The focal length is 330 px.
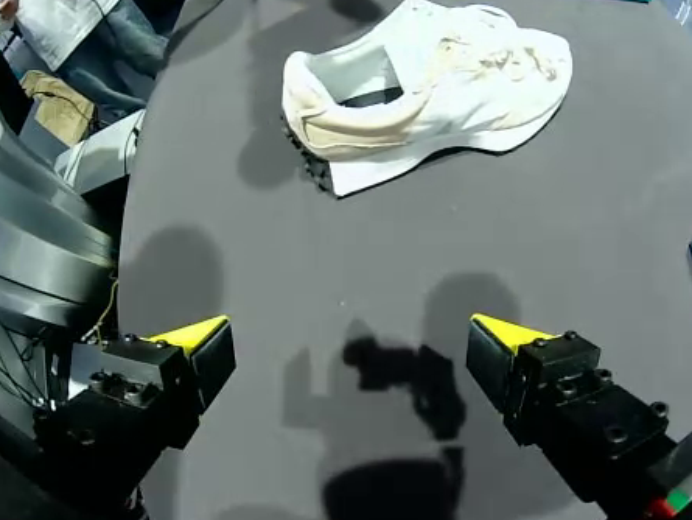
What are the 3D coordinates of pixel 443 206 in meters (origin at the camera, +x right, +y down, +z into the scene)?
(0.082, -0.044, 0.265)

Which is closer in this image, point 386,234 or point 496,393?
point 496,393

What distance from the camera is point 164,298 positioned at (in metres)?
0.296

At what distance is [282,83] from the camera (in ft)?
1.106

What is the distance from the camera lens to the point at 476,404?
0.222 m

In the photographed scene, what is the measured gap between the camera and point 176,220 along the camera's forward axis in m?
0.316

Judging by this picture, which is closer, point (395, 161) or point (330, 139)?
point (330, 139)

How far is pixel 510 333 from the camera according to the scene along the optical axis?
0.097m

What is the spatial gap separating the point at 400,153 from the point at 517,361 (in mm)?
221

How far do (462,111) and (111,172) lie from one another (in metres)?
0.824

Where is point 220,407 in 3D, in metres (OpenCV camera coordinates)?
(-0.110, 0.134, 0.258)

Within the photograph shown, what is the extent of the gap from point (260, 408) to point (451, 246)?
207mm

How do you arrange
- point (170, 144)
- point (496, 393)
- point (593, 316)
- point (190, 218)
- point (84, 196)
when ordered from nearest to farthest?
point (496, 393) → point (593, 316) → point (190, 218) → point (170, 144) → point (84, 196)

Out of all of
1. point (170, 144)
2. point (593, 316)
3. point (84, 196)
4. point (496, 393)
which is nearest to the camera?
point (496, 393)

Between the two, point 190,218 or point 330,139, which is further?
point 190,218

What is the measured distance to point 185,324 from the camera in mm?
284

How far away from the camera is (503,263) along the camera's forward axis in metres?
0.244

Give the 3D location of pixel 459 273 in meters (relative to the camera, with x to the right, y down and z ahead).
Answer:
(0.089, 0.012, 0.250)

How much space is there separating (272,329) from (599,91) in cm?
42.5

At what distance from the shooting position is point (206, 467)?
0.244 m

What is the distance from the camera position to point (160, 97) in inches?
15.04

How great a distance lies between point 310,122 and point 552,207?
0.216m
